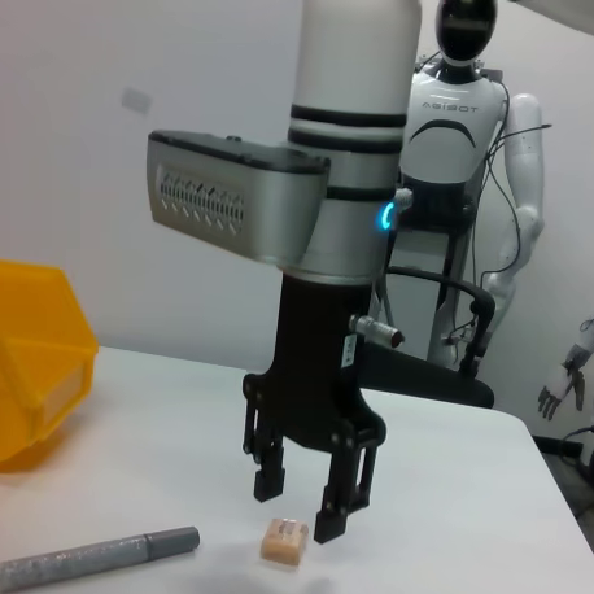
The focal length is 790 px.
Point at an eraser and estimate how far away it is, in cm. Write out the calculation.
Position in the image: (283, 540)
Endpoints: (264, 535), (305, 547)
Size in the image = sqrt((305 - 264)**2 + (547 - 535)**2) = 43 px
Actual size ~ 2.5 cm
Distance from the camera = focal length * actual size / size in the image = 790 * 2.5 / 43 = 45.9 cm
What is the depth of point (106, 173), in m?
0.84
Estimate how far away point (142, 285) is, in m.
0.87
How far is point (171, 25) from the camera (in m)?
0.80
